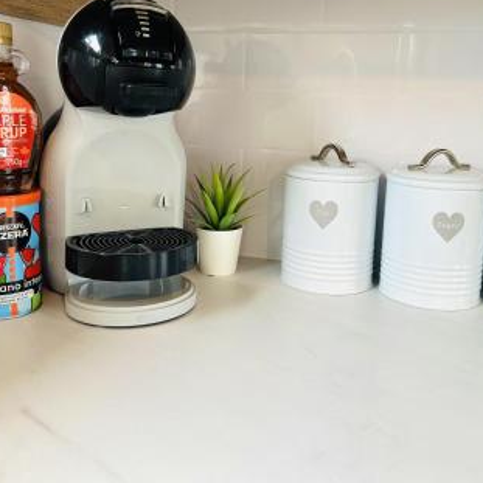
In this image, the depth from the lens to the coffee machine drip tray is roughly 79.5 centimeters.
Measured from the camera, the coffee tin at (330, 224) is 90.8 centimeters away.
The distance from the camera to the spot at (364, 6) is 97.2 centimeters.
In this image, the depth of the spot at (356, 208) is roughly 90.6 centimeters.
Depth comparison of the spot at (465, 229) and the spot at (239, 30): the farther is the spot at (239, 30).
